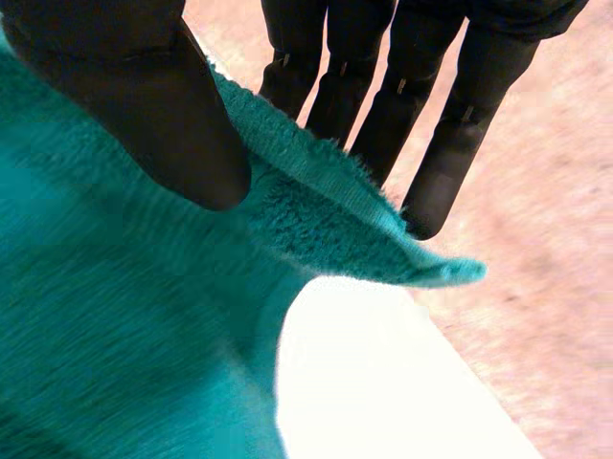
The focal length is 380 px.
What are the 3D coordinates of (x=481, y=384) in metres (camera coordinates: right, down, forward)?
(0.246, 0.219, 0.516)

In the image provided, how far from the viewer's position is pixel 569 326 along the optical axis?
0.476 meters

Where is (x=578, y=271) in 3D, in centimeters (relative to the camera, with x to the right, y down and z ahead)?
(34.3, 5.6, 46.7)

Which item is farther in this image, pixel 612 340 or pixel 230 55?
pixel 230 55

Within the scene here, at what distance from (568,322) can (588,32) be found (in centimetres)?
35.3

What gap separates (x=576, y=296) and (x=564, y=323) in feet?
0.124

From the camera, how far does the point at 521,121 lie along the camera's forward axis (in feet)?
1.550

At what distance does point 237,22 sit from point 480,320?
580 millimetres

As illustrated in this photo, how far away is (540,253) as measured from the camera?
1.575 ft

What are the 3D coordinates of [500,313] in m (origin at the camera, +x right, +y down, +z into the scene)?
(0.266, 0.117, 0.506)

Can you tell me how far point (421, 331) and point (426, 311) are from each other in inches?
2.94

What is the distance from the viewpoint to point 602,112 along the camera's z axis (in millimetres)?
440

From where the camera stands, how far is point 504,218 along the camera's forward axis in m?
0.492

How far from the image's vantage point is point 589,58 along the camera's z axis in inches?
17.29

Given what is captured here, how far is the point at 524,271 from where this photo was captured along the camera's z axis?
1.606 ft

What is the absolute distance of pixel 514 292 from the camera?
0.496 m

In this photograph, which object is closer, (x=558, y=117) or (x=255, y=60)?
(x=558, y=117)

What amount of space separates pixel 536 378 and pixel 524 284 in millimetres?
128

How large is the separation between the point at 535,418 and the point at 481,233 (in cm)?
26.0

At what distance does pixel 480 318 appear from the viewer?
51.6 centimetres
